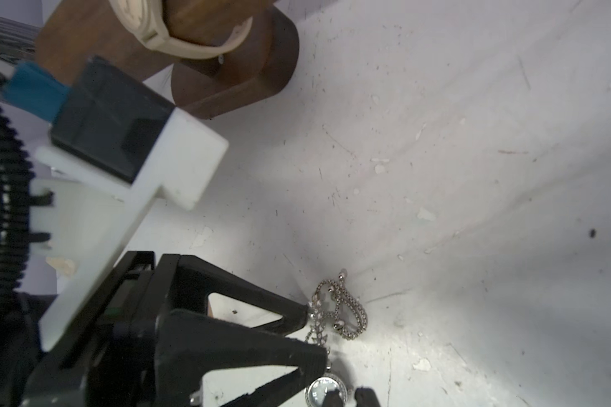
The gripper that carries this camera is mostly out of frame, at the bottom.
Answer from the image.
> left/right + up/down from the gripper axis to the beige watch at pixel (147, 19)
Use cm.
left: 8.8cm; up: 11.5cm
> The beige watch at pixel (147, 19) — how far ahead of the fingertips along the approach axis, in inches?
~3.4in
